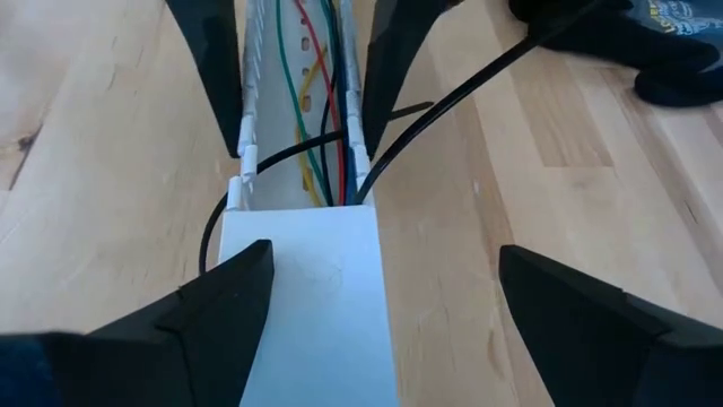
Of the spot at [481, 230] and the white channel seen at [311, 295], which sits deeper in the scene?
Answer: the spot at [481, 230]
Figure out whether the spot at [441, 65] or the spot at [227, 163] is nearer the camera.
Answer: the spot at [227, 163]
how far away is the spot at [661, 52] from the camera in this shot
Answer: ~22.8 cm
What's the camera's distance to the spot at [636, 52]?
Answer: ~23.0 cm
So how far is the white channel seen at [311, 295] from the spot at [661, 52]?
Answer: ~26.9 cm
